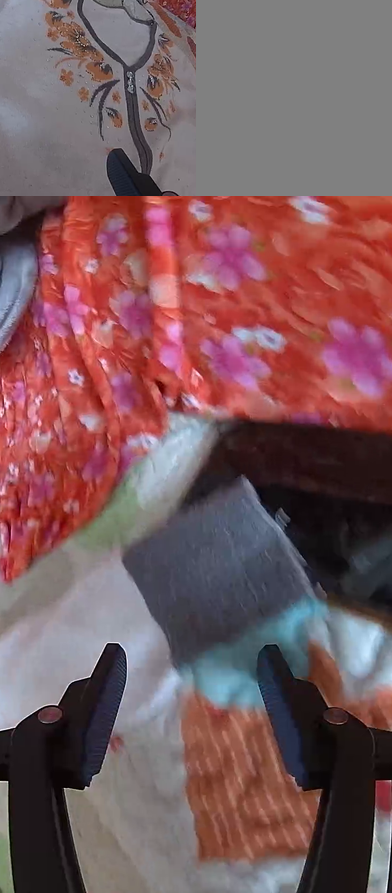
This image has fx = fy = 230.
Between the point at 47,180 and the point at 81,165, the nearer to the camera turns out to be the point at 47,180.
The point at 133,62 sits 33 cm from the camera.
The image puts the point at 195,178 at a depth of 32 cm.
